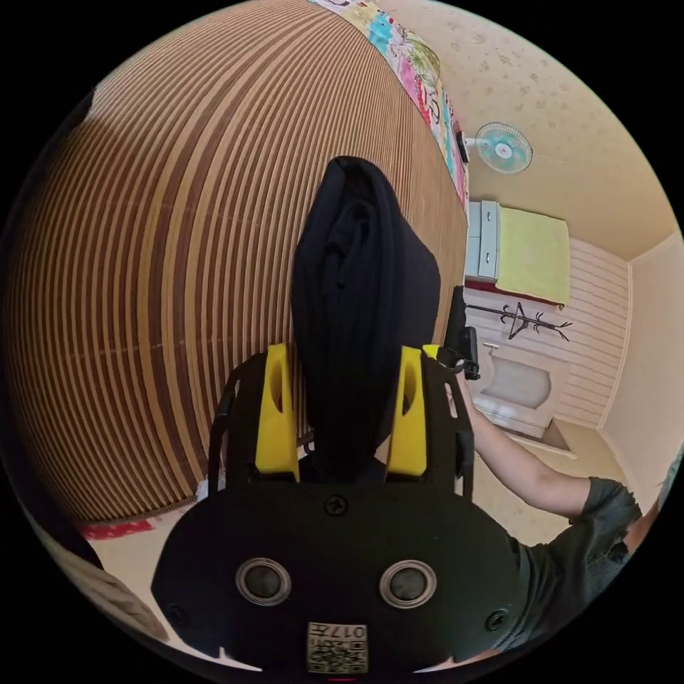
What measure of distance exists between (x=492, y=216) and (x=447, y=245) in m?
1.712

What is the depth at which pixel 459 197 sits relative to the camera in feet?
2.128

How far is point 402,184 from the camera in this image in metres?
0.269

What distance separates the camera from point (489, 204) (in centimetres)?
138.1

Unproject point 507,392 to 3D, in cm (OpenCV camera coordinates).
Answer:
(198.8, 54.5, 194.1)

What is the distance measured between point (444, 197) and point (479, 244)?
5.065 ft

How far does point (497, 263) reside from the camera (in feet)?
4.835

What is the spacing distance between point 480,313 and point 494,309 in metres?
0.180

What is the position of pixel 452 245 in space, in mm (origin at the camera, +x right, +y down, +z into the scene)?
(395, -381, 623)

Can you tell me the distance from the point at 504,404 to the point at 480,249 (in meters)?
1.846

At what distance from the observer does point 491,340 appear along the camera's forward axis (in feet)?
6.440

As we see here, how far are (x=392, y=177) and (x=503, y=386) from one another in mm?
2631

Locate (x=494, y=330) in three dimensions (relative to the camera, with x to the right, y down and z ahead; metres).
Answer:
(1.701, -0.208, 1.915)

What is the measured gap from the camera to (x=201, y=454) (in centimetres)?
12.9

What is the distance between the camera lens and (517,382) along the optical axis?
1848 mm

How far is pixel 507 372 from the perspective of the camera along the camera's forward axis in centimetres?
191.3

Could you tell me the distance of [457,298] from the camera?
2.745ft
